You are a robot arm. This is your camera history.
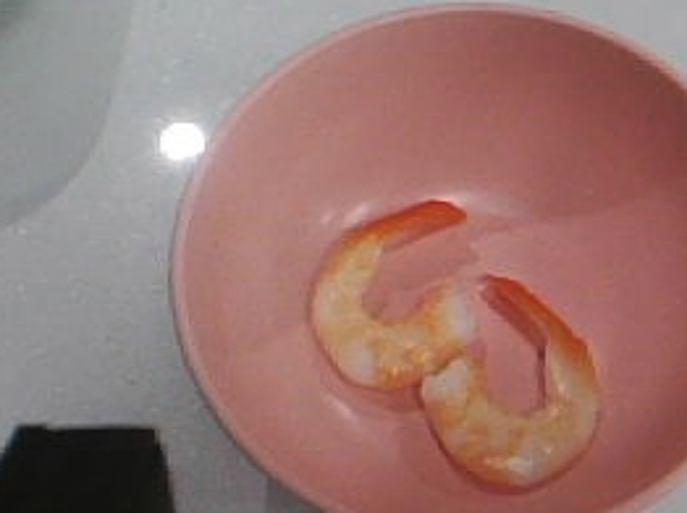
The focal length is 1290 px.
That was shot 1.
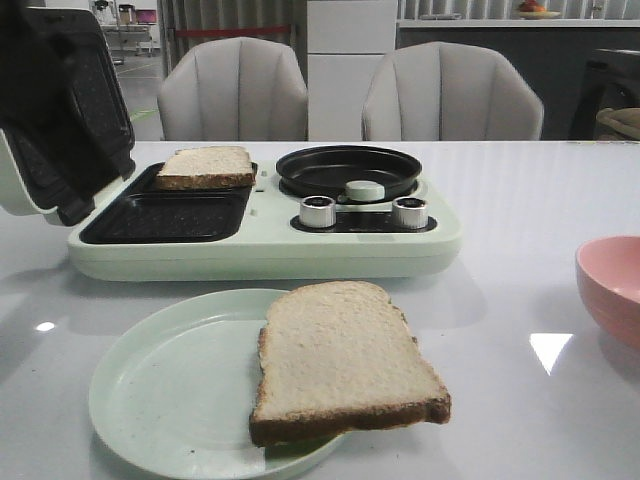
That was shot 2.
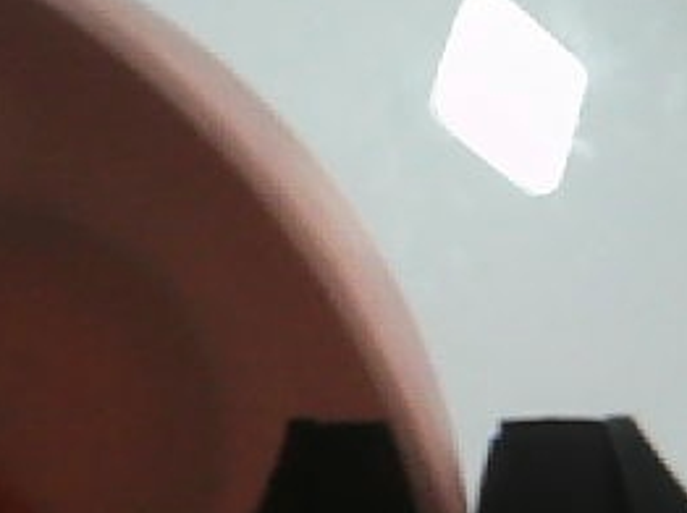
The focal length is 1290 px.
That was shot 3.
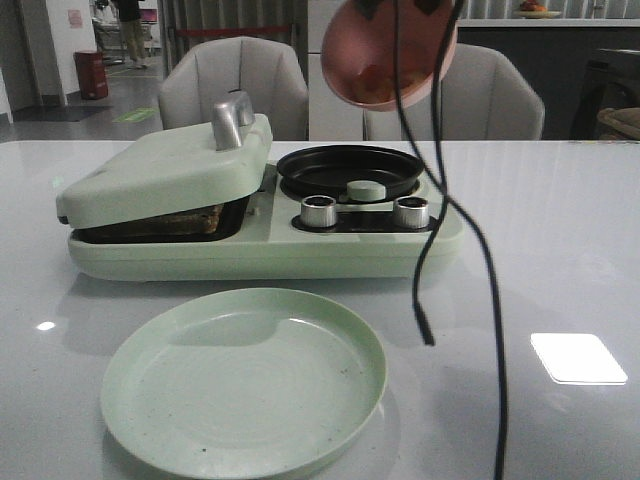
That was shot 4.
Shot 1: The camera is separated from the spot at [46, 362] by 34.8 centimetres.
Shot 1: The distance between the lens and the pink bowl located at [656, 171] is 31.6 centimetres.
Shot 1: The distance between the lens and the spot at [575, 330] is 33.0 centimetres.
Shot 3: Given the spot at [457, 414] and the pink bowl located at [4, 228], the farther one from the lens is the spot at [457, 414].
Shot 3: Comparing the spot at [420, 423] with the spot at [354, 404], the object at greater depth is the spot at [354, 404].
